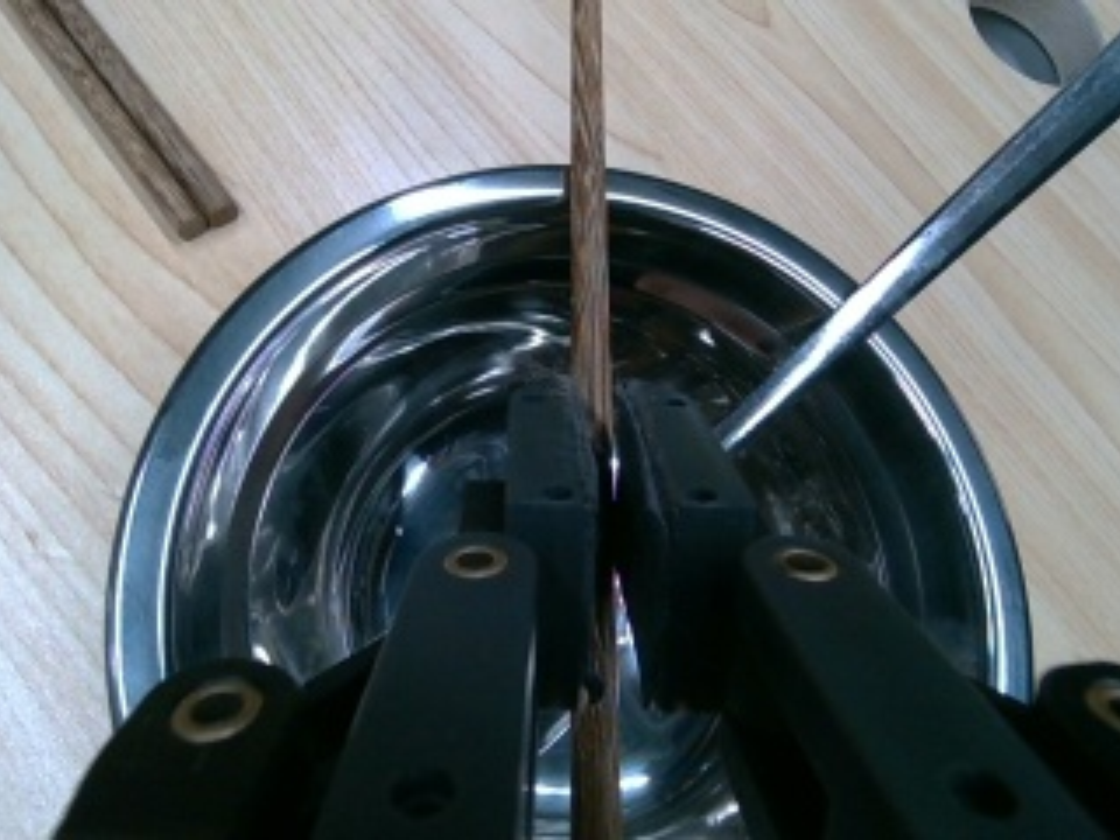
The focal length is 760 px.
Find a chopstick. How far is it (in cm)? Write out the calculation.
Location: (166, 166)
Edges: (100, 126), (148, 91)
Apparent size = √((148 − 100)² + (126 − 91)²) = 59 px
Real size ≈ 1.3 cm
Depth = focal length × real size ÷ apparent size = 760 × 1.3 ÷ 59 = 16.7 cm
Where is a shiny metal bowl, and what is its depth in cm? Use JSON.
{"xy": [327, 432], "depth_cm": 12.6}
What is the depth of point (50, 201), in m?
0.17
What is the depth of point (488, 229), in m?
0.12
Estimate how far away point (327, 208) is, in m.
0.18
